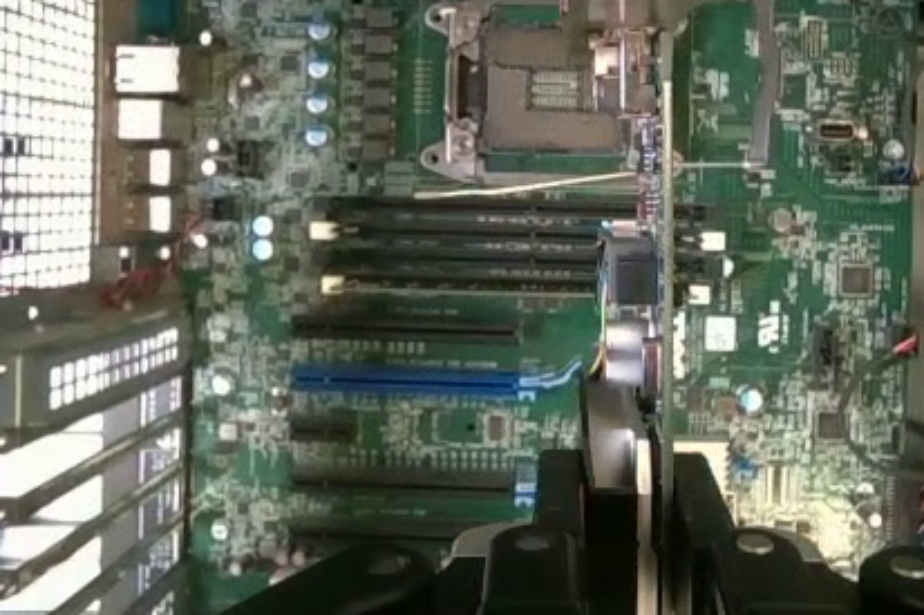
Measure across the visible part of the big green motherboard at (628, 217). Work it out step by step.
True size ≈ 28.0 cm
Opposite edges: (196, 236), (909, 205)
Apparent size = sqrt((909 - 196)^2 + (236 - 205)^2) = 714 px
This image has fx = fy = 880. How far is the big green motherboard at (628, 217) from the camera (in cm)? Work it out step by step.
Distance from the camera = focal length * true size / apparent size = 880 * 28.0 / 714 = 34.5 cm
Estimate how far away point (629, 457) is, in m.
0.14
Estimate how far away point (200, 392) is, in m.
0.35
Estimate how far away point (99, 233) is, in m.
0.32
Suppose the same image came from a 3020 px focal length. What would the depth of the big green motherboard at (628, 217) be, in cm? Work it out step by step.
Distance from the camera = focal length * true size / apparent size = 3020 * 28.0 / 714 = 118.4 cm
